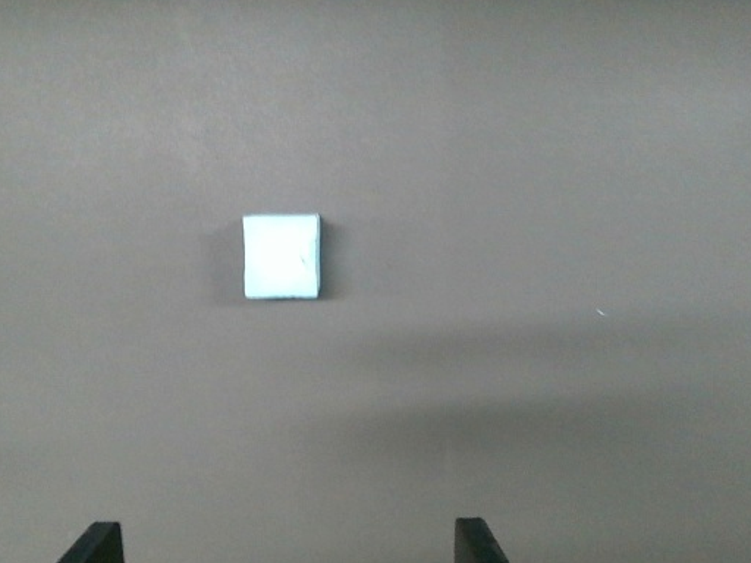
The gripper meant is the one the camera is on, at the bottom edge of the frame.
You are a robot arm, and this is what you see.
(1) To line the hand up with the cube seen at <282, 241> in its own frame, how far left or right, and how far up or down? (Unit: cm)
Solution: Go 2.7 cm to the left and 11.8 cm up.
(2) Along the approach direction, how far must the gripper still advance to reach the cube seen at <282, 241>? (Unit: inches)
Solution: About 12.4 in, forward only.
